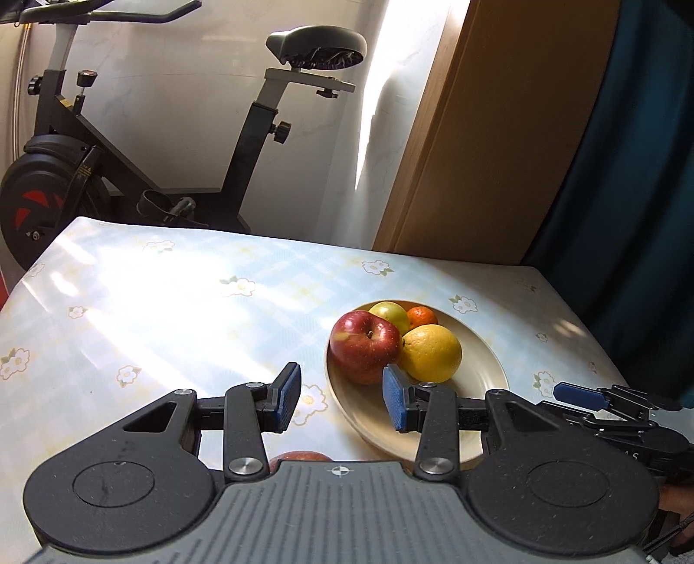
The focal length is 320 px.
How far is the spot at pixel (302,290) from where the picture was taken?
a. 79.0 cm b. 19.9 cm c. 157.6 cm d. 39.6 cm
d. 39.6 cm
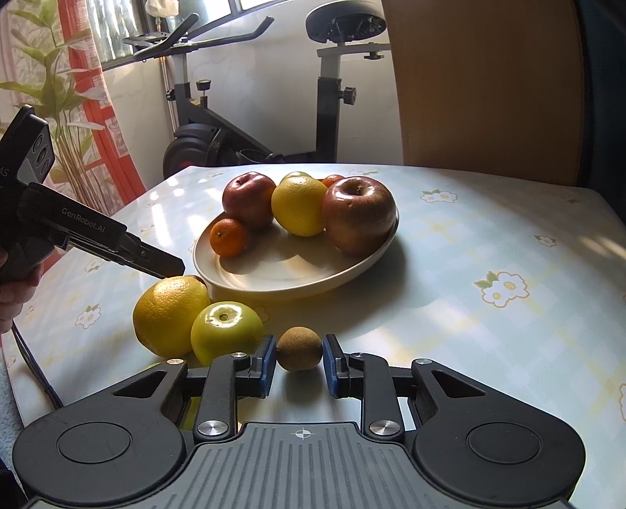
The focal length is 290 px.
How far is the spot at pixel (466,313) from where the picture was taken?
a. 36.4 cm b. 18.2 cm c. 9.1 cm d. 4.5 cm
b. 18.2 cm
